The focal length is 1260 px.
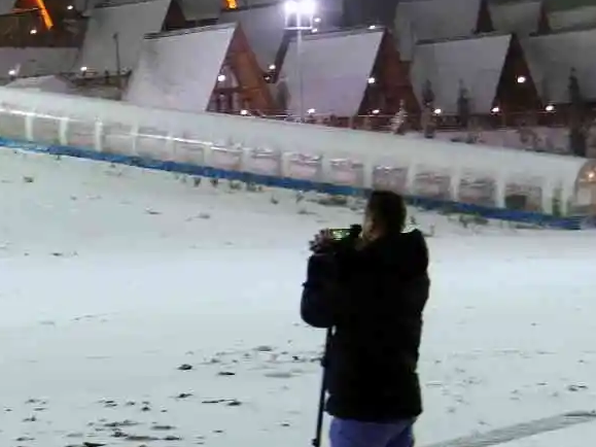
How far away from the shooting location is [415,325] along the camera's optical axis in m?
5.14

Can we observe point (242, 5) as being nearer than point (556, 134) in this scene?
No

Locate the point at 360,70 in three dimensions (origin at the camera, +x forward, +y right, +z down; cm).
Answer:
(5569, 267, -665)

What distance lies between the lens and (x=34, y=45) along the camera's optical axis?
206 feet

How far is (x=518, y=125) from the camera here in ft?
193

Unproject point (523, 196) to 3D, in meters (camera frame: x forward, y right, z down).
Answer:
(35.60, 6.01, -0.76)

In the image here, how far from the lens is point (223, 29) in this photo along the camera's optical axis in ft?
172

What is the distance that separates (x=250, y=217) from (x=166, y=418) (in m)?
20.9

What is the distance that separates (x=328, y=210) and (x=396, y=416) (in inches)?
1104

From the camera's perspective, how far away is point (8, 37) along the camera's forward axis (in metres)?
62.4

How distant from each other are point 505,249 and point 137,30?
36.8m

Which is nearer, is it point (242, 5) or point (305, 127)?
point (305, 127)

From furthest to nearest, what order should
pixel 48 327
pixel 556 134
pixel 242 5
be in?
pixel 242 5 → pixel 556 134 → pixel 48 327

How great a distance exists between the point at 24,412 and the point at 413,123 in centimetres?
4864

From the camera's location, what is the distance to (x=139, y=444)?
333 inches

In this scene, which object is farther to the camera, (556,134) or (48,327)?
(556,134)

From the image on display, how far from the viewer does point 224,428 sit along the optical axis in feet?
29.5

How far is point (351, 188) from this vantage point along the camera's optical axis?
117ft

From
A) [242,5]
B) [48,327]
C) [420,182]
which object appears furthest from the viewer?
[242,5]

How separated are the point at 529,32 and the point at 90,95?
29806 mm

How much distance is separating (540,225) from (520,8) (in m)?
42.8

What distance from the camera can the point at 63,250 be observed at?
77.9 ft

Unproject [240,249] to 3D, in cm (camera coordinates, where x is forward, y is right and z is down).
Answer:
(2533, -116, 52)
